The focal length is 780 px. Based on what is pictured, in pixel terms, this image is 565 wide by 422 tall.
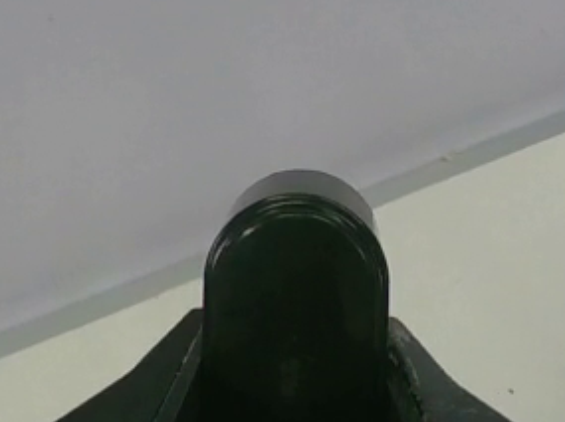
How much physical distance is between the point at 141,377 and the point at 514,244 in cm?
41.3

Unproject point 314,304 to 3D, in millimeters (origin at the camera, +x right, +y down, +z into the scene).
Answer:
(5, 13, 111)

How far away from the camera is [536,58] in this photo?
1.795ft

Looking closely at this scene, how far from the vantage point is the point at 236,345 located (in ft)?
0.366

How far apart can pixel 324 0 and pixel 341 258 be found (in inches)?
14.83

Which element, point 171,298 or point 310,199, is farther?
point 171,298

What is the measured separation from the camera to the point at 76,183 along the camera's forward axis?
491mm

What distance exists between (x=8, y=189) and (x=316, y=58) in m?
0.206

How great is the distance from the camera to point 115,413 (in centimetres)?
9.4

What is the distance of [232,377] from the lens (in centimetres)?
11.2

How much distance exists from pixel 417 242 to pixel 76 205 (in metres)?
0.223

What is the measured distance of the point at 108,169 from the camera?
49.1 cm

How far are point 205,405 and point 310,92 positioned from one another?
0.404 metres

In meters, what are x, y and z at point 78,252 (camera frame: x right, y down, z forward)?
(-0.139, 0.029, 0.528)

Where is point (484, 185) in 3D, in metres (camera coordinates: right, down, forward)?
(0.138, -0.017, 0.528)

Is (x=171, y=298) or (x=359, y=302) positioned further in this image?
(x=171, y=298)

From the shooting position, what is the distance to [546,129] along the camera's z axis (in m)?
0.567

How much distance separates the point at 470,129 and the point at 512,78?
0.047 metres

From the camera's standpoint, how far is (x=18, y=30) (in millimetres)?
414

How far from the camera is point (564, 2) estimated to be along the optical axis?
0.522 meters
